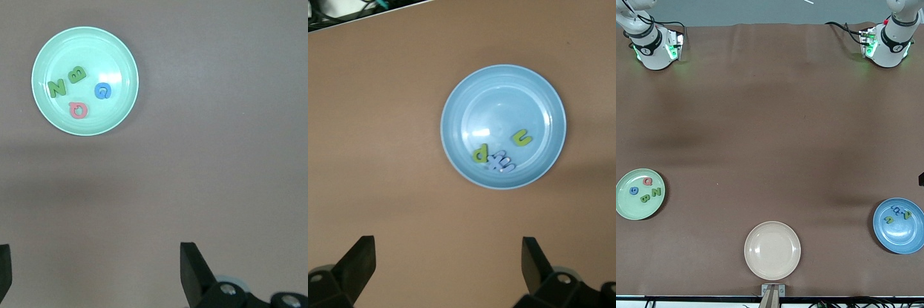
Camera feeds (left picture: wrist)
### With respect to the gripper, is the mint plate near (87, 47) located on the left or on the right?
left

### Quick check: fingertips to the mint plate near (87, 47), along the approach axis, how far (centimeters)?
40.0

